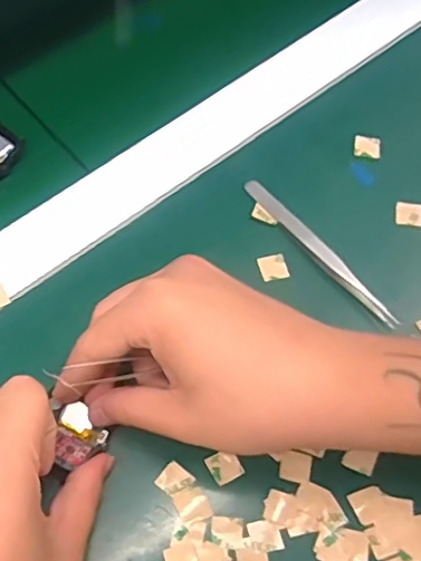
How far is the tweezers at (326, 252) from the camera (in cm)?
35.7
